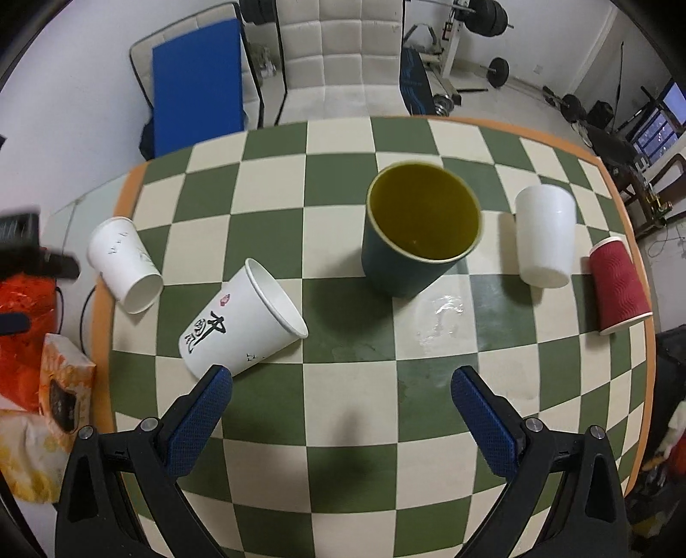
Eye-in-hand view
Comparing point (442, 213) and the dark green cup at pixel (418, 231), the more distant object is the dark green cup at pixel (418, 231).
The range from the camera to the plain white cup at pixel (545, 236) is 19.1 cm.
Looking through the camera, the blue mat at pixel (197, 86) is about 51.6 cm away.
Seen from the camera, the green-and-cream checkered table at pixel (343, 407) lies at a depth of 21.5 cm.
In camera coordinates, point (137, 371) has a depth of 22.1 cm.
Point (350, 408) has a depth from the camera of 21.5 cm.
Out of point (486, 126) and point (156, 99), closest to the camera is point (486, 126).
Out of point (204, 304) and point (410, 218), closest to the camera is point (410, 218).
